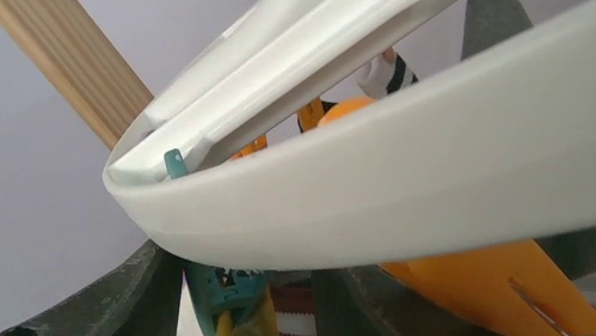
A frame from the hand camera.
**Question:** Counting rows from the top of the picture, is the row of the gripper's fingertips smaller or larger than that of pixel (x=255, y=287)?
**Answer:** Smaller.

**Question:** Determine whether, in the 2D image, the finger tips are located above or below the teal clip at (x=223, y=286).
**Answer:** Above.

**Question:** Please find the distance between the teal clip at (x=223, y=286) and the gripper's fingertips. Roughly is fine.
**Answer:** 2 cm.

